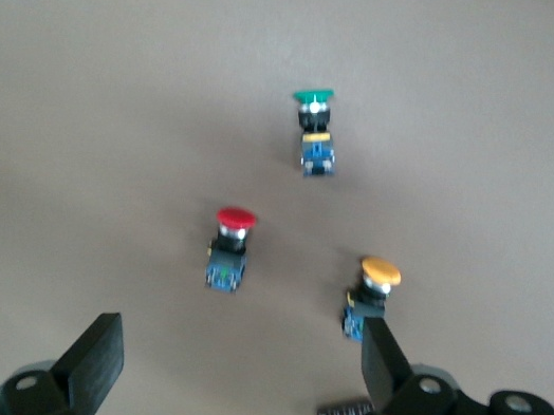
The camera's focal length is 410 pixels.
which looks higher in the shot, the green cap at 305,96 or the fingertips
the green cap at 305,96
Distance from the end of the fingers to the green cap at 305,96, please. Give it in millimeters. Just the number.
246
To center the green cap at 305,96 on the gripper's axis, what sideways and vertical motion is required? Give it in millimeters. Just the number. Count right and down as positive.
[41, -108]
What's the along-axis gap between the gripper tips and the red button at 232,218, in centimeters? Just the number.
23.5
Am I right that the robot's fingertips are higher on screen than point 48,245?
no
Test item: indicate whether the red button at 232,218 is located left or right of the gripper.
left
